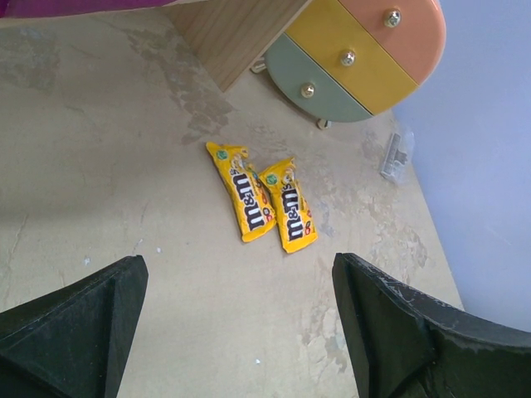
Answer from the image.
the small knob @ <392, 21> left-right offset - right 0.173 m
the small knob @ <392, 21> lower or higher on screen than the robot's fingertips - higher
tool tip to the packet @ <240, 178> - 0.304 m
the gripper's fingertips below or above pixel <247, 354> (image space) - above
